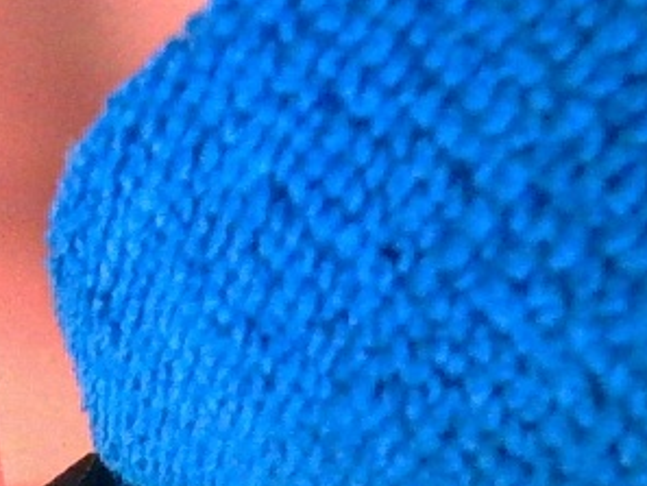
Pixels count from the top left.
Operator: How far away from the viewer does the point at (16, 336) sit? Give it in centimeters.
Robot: 28.8 centimeters
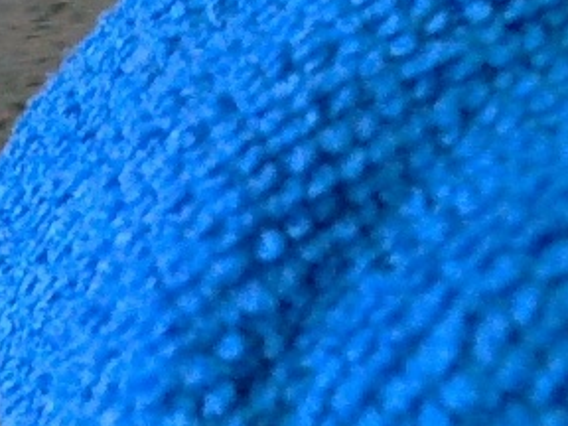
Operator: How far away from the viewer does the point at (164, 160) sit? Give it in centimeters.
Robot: 6.7 centimeters
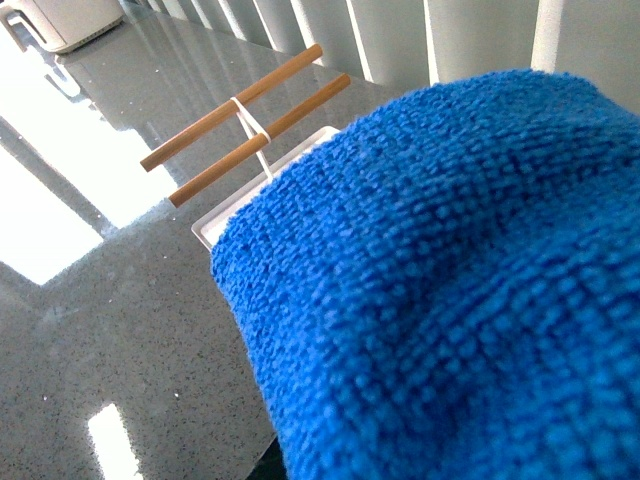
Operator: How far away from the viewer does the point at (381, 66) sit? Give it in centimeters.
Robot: 60.4 centimeters
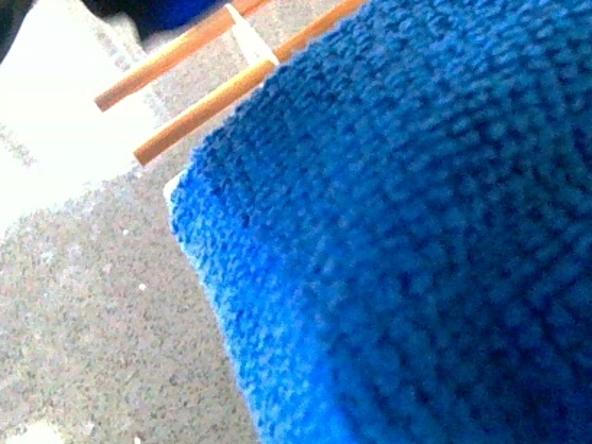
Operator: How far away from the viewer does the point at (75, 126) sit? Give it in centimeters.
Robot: 66.8 centimeters
